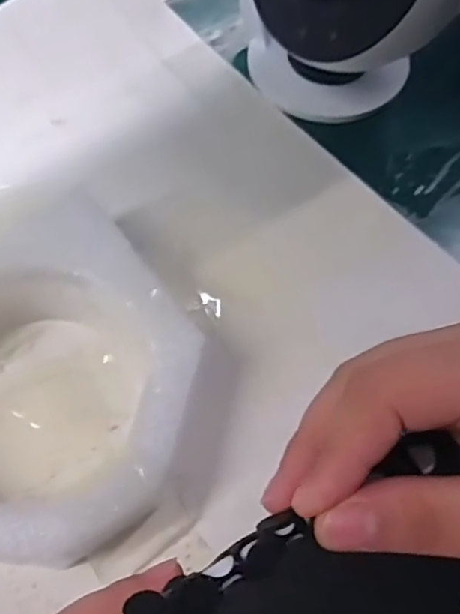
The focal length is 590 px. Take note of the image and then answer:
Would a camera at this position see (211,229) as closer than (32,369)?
No

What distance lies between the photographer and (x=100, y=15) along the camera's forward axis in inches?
15.23

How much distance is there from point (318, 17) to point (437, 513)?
259 mm

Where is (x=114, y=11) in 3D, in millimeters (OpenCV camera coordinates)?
(-75, -177, 389)

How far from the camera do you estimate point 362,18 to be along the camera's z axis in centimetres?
31.2

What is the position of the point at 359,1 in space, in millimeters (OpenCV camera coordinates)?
(56, -137, 309)

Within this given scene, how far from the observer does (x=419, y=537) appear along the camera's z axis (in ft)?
0.490

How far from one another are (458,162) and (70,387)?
0.806 ft

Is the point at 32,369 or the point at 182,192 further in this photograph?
the point at 182,192

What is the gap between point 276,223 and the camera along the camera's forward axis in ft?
1.082

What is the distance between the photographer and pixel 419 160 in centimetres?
36.0

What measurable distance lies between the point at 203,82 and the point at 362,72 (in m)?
0.091

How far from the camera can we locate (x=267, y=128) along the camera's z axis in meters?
0.359

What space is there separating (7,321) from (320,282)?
6.06 inches

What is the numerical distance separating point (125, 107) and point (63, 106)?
37 mm

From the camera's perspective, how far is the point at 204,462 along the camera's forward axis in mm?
255

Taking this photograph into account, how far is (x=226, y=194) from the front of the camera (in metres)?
0.337

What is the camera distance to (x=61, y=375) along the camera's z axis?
27.2 centimetres

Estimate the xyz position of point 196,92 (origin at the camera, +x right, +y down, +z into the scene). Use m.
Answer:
(-0.023, -0.121, 0.368)

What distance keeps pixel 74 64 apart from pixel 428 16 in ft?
0.637
